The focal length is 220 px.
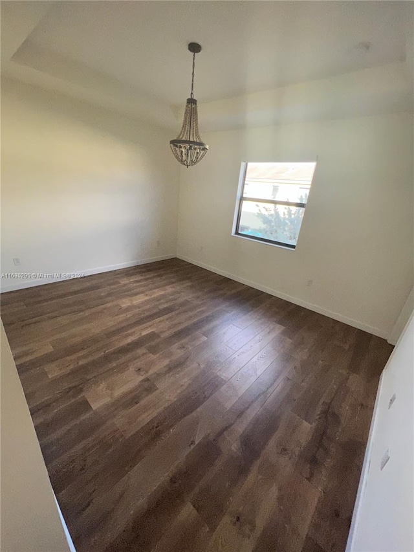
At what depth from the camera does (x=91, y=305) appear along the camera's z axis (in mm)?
3031

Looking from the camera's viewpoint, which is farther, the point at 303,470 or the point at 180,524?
the point at 303,470

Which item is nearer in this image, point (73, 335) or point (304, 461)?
point (304, 461)

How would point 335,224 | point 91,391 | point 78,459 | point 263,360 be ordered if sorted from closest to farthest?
point 78,459
point 91,391
point 263,360
point 335,224

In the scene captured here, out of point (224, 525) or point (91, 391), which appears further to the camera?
point (91, 391)

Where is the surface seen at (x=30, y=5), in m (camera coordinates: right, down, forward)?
(-1.12, -1.72, 1.41)

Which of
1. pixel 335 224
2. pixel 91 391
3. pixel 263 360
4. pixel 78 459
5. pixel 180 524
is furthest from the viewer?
pixel 335 224

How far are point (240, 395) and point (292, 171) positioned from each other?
10.3ft

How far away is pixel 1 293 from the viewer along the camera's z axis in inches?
121

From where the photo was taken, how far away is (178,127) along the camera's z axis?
3.98m

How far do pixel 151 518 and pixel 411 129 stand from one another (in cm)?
397

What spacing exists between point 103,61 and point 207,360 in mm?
3368

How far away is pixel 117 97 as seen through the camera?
117 inches

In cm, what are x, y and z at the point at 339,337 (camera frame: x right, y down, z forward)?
(168, 78, 282)

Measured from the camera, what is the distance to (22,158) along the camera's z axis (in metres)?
2.87

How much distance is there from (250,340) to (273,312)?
0.81 meters

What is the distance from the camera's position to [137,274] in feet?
13.7

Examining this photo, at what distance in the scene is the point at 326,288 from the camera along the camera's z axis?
10.6 feet

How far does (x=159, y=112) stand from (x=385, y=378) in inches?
176

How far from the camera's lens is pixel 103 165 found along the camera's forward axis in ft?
11.7

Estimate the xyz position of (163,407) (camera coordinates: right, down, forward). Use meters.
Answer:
(-0.34, 1.03, 1.75)

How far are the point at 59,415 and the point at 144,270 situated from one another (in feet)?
9.82

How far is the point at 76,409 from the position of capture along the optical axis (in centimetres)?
167
